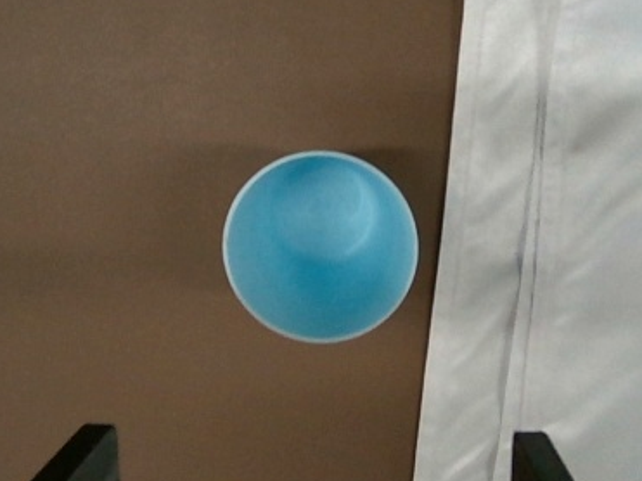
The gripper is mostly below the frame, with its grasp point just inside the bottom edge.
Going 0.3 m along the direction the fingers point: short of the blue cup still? no
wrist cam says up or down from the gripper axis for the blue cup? Shift up, then it points at the blue cup.
